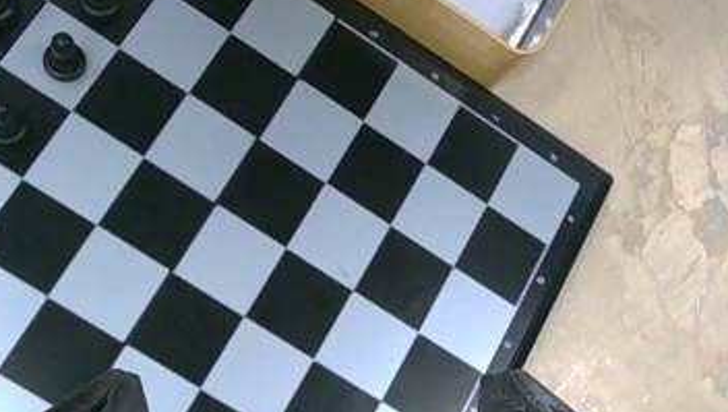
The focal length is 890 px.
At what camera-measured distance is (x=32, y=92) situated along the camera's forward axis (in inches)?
13.15

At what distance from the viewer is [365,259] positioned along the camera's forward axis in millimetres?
357

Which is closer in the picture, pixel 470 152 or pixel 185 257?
pixel 185 257

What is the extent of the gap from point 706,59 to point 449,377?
21.7cm

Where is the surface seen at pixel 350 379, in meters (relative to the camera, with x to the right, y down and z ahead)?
(-0.005, 0.068, 0.345)

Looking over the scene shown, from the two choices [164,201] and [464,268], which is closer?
[164,201]

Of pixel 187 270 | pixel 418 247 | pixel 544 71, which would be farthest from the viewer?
pixel 544 71

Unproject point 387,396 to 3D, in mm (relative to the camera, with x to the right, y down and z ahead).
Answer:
(9, 75, 347)

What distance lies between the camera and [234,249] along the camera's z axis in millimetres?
343

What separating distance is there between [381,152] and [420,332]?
7.5cm

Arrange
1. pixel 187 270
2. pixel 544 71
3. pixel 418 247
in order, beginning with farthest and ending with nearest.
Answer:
1. pixel 544 71
2. pixel 418 247
3. pixel 187 270

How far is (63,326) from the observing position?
319 mm

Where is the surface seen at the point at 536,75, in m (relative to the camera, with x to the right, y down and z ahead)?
(0.080, -0.060, 0.417)

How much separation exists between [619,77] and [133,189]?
23.6 centimetres

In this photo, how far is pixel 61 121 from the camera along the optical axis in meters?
0.335

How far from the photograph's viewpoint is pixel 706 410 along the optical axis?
40.4cm

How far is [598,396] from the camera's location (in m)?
0.390

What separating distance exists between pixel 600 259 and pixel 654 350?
1.91 inches

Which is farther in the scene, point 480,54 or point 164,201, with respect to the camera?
point 480,54

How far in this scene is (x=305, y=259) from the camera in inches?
13.78

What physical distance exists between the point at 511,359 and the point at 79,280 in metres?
0.174

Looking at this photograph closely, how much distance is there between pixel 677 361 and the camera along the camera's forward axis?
1.331ft

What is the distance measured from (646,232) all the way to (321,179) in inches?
6.35
